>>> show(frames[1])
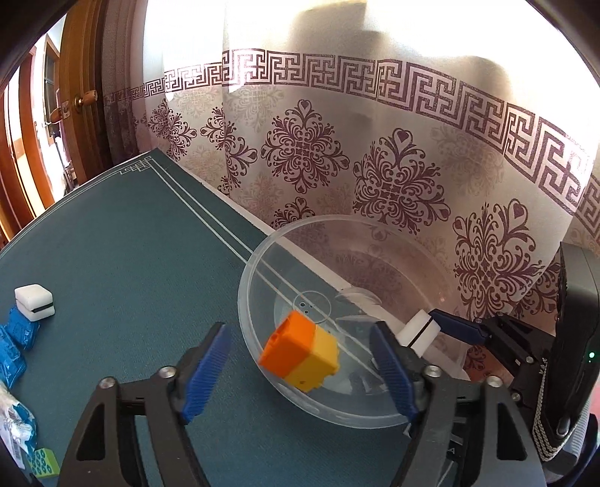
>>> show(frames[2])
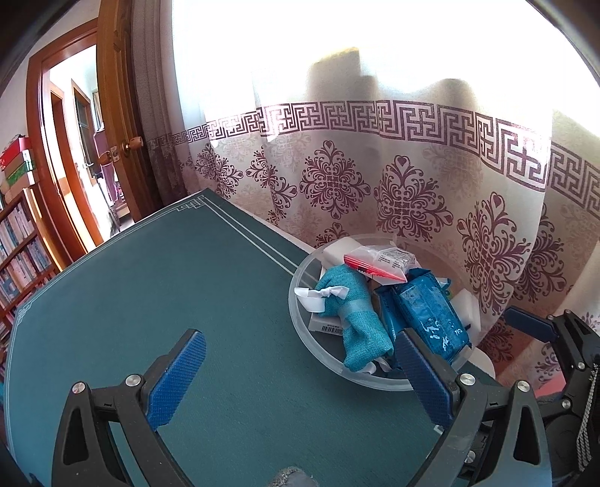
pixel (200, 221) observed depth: 463 millimeters
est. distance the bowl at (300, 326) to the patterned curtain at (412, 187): 215 millimeters
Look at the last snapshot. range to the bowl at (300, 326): 213 millimeters
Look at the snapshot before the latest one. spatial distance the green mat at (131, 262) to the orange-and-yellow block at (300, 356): 237 millimeters
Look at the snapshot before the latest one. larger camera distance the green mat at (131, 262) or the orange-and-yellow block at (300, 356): the green mat
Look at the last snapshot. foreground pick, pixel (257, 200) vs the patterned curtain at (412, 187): the patterned curtain at (412, 187)
